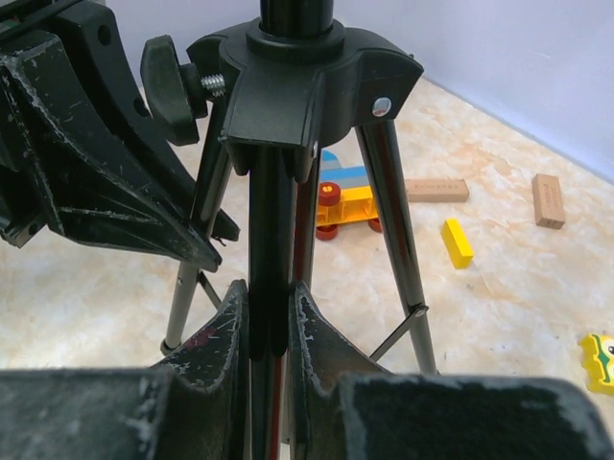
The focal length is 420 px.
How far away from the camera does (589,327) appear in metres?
0.407

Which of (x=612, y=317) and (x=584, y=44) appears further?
(x=584, y=44)

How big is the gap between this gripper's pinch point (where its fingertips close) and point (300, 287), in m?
0.020

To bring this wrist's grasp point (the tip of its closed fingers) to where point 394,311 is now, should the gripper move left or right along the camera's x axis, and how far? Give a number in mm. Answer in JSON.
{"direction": "right", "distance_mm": 97}

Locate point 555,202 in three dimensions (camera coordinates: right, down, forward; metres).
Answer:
(0.286, -0.031, 0.491)

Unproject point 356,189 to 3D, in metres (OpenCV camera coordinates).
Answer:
(0.052, -0.044, 0.450)

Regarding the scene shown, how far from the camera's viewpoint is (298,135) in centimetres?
9.6

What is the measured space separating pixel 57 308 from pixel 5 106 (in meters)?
0.316

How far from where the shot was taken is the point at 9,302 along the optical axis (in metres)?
0.400

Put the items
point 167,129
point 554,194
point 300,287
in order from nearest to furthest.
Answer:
point 167,129 → point 300,287 → point 554,194

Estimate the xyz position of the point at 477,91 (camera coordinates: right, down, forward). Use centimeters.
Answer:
(25.7, -21.0, 64.1)

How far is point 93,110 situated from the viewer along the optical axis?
16.1 centimetres

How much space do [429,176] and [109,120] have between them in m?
0.432

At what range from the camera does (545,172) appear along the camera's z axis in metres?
0.544

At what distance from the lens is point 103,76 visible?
0.531 ft

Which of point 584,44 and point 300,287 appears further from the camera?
point 584,44

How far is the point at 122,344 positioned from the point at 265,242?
1.069 feet

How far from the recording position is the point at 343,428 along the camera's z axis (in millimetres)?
32

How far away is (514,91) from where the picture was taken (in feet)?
1.968

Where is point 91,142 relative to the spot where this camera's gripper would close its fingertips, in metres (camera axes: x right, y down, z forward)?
(-0.074, -0.057, 0.012)

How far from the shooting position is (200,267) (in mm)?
205

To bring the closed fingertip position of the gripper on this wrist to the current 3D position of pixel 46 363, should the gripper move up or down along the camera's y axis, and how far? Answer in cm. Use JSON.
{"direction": "down", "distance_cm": 10.1}

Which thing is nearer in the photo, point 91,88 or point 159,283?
point 91,88

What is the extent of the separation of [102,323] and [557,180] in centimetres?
53.7

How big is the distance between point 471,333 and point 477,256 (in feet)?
0.307

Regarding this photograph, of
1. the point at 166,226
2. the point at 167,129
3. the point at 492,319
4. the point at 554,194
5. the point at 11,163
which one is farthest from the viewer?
the point at 554,194

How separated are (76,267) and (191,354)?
413 mm
